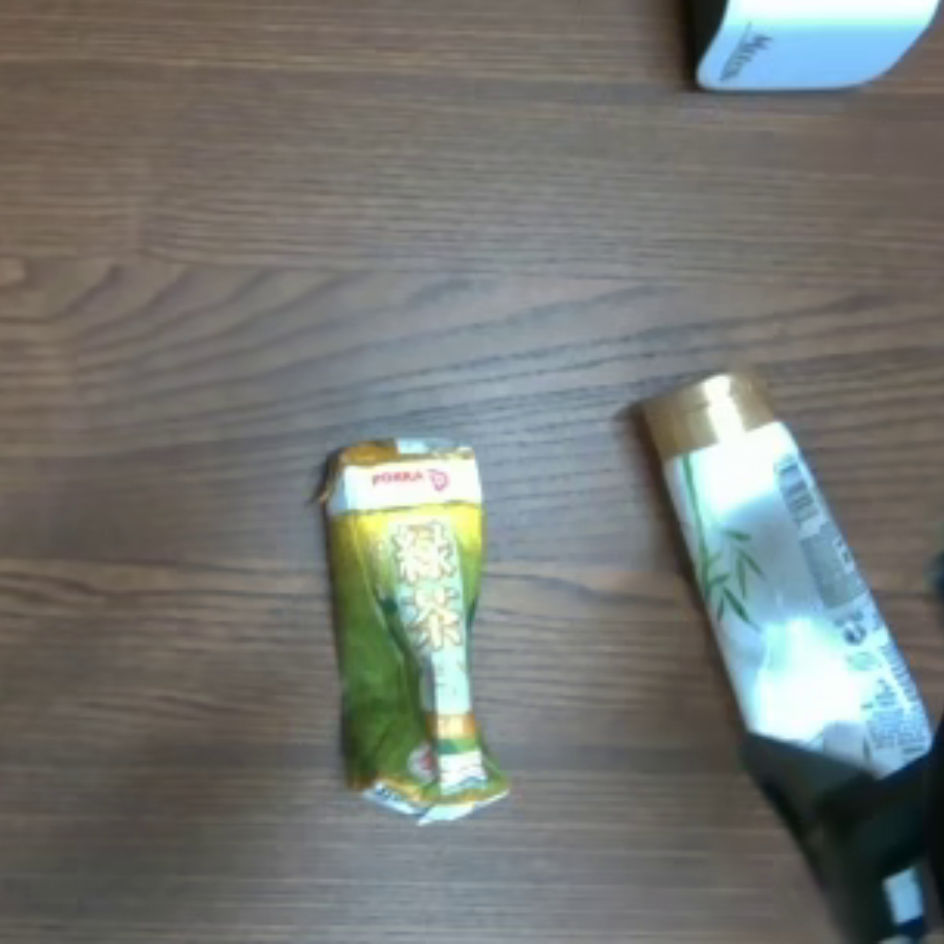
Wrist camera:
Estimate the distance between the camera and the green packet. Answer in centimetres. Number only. 37.1
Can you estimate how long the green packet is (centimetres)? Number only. 13.6
